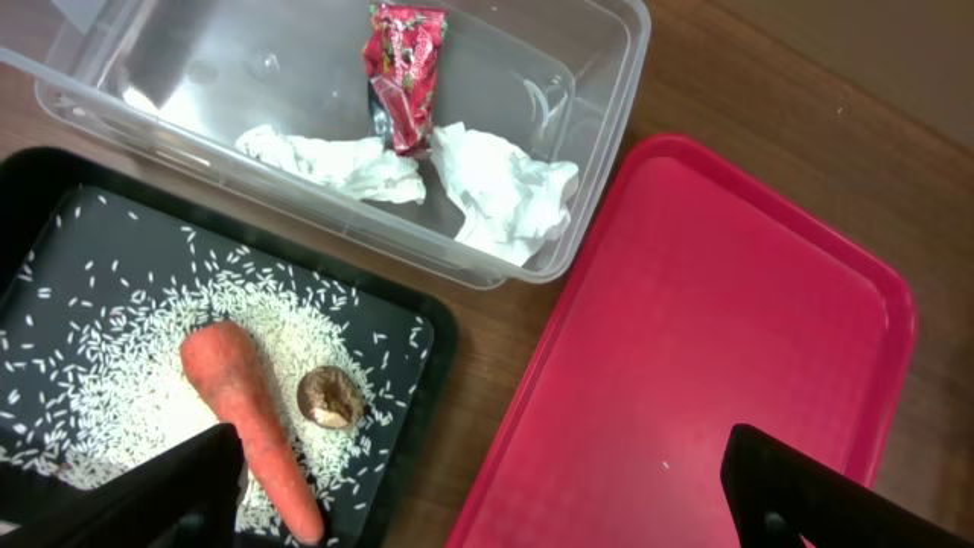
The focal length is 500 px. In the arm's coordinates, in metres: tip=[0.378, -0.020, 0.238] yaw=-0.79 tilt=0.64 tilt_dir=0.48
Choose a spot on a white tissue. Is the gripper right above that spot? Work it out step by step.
White tissue: at (509, 189)
Spot straight below the gripper: (405, 376)
Error right in the picture ≈ 0.057 m
Error up in the picture ≈ 0.118 m
Picture right, in the arm's axes = (cos(yaw), sin(yaw)) = (cos(-0.79), sin(-0.79)) = (0.704, -0.710)
Picture up, in the arm's axes = (-sin(yaw), cos(yaw)) = (0.710, 0.704)
Move = error right × picture right + error up × picture up = 0.057 × (0.704, -0.710) + 0.118 × (0.710, 0.704) = (0.124, 0.043) m
New position = tip + move = (0.378, -0.020) + (0.124, 0.043) = (0.502, 0.023) m
Length of the move = √(0.124² + 0.043²) = 0.131 m
Lined up (within 0.02 m)? 0.131 ≥ 0.02, so no
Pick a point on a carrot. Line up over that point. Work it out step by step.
Carrot: at (221, 366)
Spot straight below the gripper: (405, 376)
Error right in the picture ≈ -0.105 m
Error up in the picture ≈ 0.007 m
Picture right, in the arm's axes = (cos(yaw), sin(yaw)) = (cos(-0.79), sin(-0.79)) = (0.704, -0.710)
Picture up, in the arm's axes = (-sin(yaw), cos(yaw)) = (0.710, 0.704)
Move = error right × picture right + error up × picture up = -0.105 × (0.704, -0.710) + 0.007 × (0.710, 0.704) = (-0.069, 0.079) m
New position = tip + move = (0.378, -0.020) + (-0.069, 0.079) = (0.309, 0.059) m
Length of the move = √((-0.069)² + 0.079²) = 0.105 m
Lined up to begin with (within 0.02 m)? 0.105 ≥ 0.02, so no
